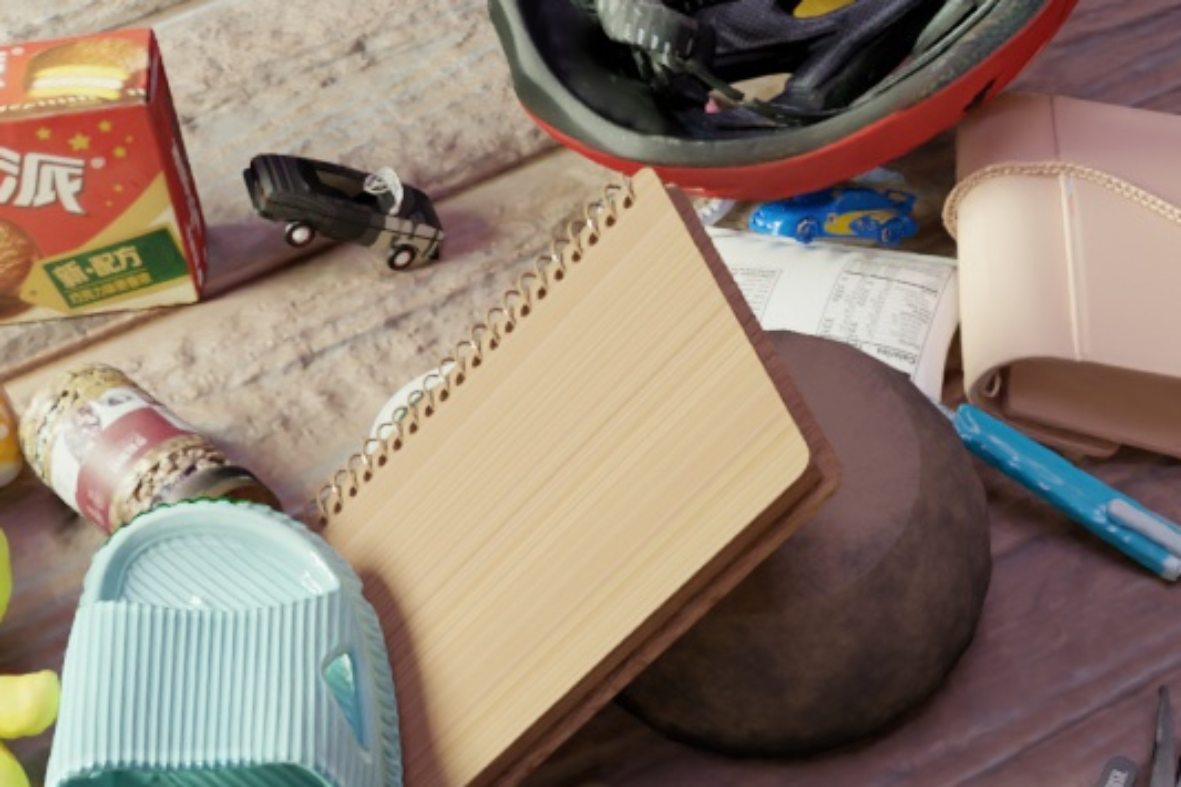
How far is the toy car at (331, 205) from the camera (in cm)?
91.6
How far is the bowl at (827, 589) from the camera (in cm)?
73.5
